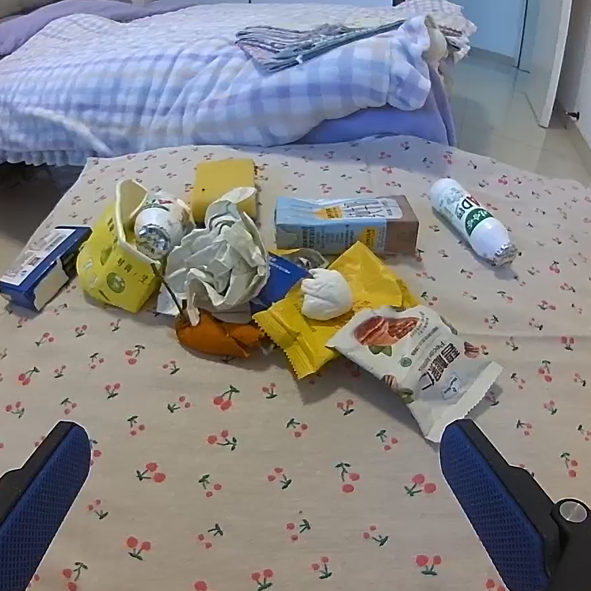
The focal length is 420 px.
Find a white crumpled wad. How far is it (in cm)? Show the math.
Pixel: (323, 296)
Opposite edges: (325, 268), (328, 320)
Size in the image = √((328 - 325)² + (320 - 268)²) = 52 px
Real size ≈ 3.5 cm
Distance = focal length × real size / size in the image = 420 × 3.5 / 52 = 28.3 cm
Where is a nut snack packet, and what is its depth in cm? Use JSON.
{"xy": [415, 364], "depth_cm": 23.9}
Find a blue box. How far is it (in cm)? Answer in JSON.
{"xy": [41, 269], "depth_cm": 32.0}
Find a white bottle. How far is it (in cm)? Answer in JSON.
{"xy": [469, 221], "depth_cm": 34.8}
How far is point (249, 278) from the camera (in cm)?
27.2
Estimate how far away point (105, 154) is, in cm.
66.0
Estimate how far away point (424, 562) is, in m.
0.175
